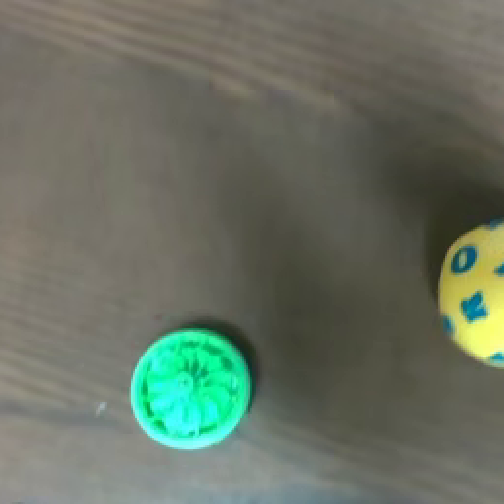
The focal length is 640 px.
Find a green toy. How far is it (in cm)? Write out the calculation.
Location: (192, 376)
Endpoints: (131, 388), (251, 388)
Span in pixels = 251 - 131 = 120 px
True span ≈ 5.1 cm
Depth = focal length * true span / span in pixels = 640 * 5.1 / 120 = 27.2 cm
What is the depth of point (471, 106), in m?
0.340
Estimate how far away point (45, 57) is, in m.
0.335
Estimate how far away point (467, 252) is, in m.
0.267
